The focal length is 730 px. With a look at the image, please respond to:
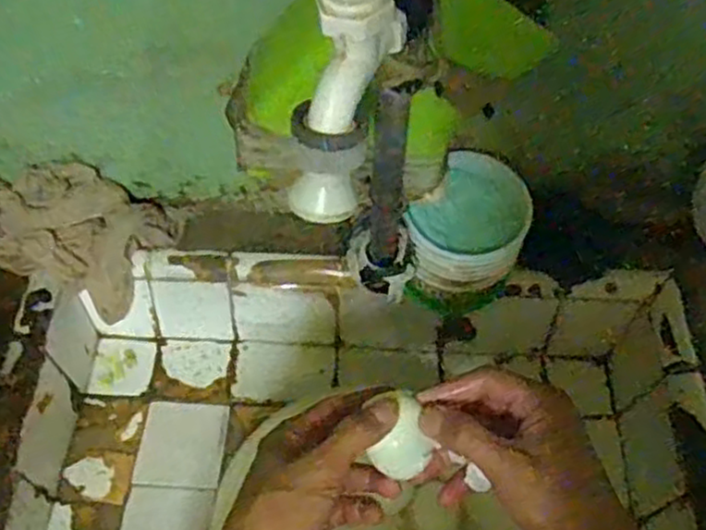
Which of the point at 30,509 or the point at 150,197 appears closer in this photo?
the point at 30,509

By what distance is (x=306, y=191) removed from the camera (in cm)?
37.1

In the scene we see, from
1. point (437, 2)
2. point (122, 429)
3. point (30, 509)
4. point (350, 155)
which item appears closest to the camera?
point (350, 155)

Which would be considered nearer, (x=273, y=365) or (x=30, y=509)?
(x=30, y=509)

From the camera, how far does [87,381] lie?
2.451ft

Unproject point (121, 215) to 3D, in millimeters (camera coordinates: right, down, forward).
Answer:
(-228, -49, 711)

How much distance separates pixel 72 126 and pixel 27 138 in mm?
44

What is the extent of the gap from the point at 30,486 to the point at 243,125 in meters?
0.39

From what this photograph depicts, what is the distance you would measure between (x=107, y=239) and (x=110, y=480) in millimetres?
232

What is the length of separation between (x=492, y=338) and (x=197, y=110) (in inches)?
14.99

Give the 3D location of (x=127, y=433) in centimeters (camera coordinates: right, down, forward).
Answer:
(-22.8, 16.9, 72.4)

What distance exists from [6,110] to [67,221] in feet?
0.38

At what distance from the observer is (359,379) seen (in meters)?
0.78

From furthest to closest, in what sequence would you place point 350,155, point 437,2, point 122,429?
point 122,429 > point 437,2 > point 350,155

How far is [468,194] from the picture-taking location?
0.66 m

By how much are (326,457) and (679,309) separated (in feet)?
1.45

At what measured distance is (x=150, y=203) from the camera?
0.72 meters

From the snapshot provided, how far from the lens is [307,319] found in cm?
75.7

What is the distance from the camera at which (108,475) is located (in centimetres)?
69.5

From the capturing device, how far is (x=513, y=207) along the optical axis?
0.66 meters

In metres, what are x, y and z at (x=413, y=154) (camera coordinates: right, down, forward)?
(0.042, -0.078, 0.519)

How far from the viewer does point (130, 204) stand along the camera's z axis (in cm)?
71.6

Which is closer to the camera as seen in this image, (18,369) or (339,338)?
(18,369)
